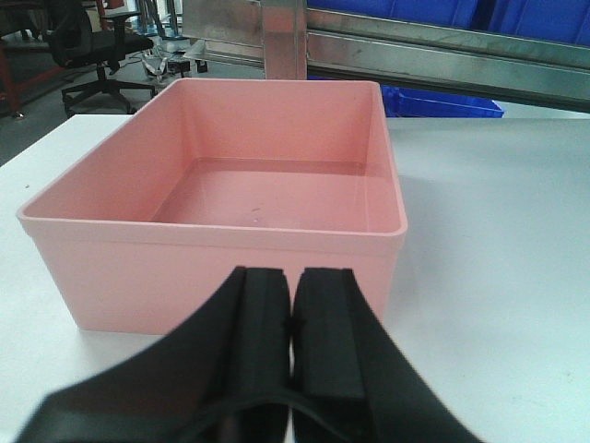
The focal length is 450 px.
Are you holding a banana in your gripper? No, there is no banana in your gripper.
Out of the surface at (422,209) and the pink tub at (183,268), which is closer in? pink tub at (183,268)
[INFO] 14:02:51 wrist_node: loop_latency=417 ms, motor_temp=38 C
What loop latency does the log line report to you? The log line reports a loop latency of 417 ms.
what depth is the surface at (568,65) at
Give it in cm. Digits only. 71.4
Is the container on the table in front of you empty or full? Empty
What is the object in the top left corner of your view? A black office chair
